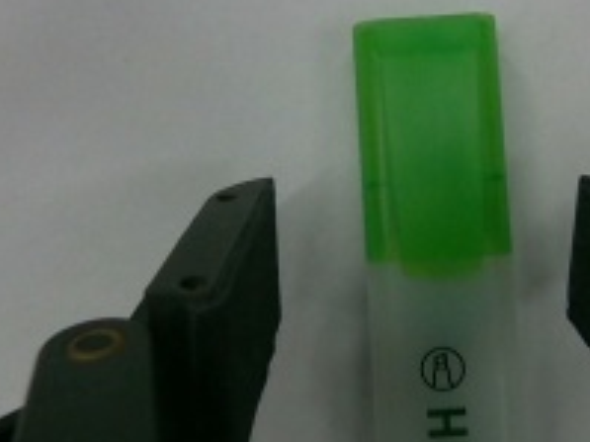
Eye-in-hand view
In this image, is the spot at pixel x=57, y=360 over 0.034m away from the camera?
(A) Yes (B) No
(A) Yes
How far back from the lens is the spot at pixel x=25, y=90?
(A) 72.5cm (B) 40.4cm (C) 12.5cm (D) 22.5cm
(C) 12.5cm
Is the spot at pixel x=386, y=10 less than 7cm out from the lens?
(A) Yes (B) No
(B) No
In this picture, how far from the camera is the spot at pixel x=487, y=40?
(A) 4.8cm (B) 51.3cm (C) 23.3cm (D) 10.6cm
(D) 10.6cm
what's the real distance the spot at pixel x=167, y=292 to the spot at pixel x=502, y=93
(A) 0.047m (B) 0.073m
(B) 0.073m
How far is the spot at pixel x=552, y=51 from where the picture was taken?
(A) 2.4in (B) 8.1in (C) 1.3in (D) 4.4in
(D) 4.4in
